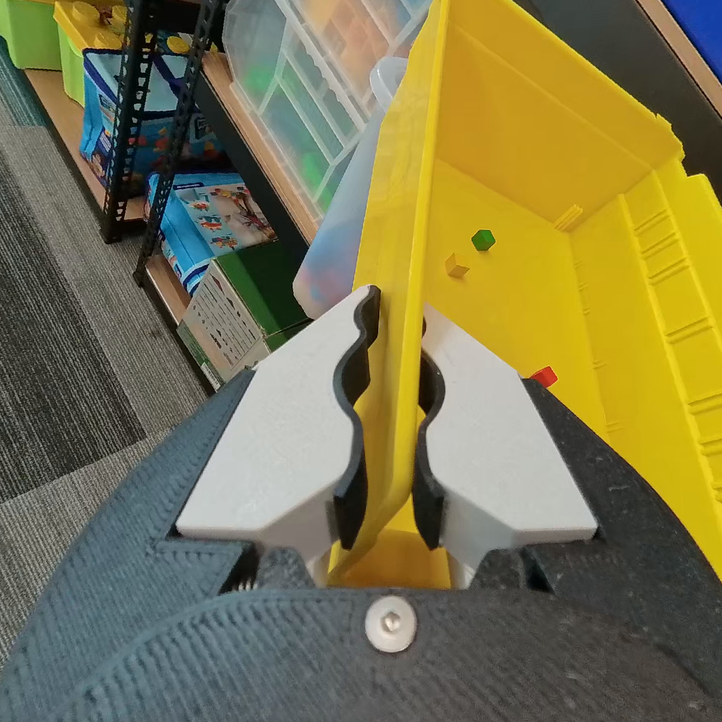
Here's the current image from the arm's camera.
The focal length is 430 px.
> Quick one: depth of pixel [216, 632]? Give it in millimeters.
54 mm.
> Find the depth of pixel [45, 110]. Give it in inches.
45.7 in.
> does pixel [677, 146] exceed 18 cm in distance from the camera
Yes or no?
Yes.
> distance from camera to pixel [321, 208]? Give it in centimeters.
63.6 cm.
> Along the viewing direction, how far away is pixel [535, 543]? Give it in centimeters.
6.3 cm.
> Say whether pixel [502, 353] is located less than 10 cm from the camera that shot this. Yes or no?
No.
